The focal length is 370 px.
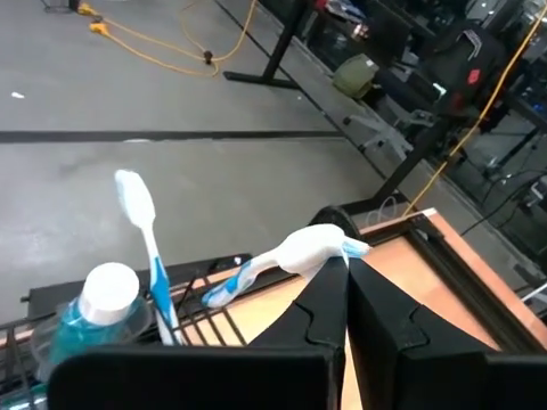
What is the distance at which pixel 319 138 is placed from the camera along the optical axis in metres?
2.719

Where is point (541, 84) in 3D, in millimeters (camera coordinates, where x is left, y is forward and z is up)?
(-2221, 2842, 999)

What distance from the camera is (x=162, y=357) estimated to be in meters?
0.036

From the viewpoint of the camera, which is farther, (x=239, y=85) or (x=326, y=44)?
(x=326, y=44)

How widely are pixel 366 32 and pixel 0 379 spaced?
7.351ft

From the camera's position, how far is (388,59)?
1941mm

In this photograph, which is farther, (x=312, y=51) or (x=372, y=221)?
(x=312, y=51)

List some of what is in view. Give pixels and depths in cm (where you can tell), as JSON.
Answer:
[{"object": "blue-and-white toothbrush", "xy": [282, 255]}, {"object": "white cap", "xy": [104, 308], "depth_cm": 17.3}]

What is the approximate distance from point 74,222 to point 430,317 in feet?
4.929

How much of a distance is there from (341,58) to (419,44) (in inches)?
33.94

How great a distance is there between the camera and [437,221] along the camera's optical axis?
0.699 metres

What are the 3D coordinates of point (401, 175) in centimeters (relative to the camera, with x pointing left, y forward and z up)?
(-79.4, 222.1, 18.0)

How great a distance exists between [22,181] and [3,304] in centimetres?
50.0

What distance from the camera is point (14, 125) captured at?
1575mm

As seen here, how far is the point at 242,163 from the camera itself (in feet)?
6.813

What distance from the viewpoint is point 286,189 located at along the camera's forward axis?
6.833 feet

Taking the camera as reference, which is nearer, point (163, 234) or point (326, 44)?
point (163, 234)

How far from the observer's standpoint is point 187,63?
262.8 cm
